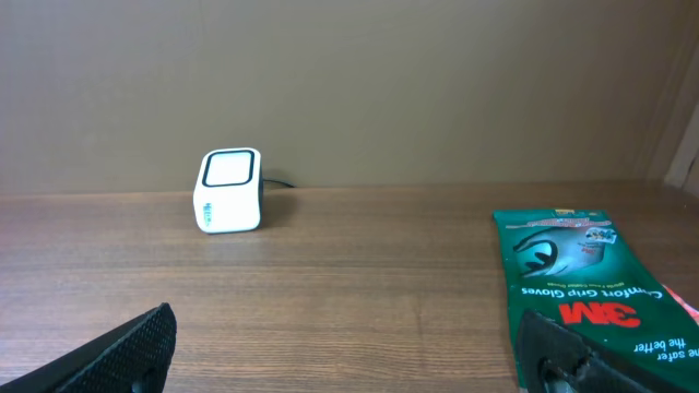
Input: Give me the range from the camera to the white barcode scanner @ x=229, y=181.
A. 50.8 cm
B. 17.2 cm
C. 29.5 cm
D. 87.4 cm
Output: A.
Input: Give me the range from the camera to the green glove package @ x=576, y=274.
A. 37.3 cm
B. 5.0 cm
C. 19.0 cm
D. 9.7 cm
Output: A.
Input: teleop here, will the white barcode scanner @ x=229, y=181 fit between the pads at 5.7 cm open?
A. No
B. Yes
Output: A.
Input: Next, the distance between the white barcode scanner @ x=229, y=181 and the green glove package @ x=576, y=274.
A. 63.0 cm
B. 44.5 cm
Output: B.
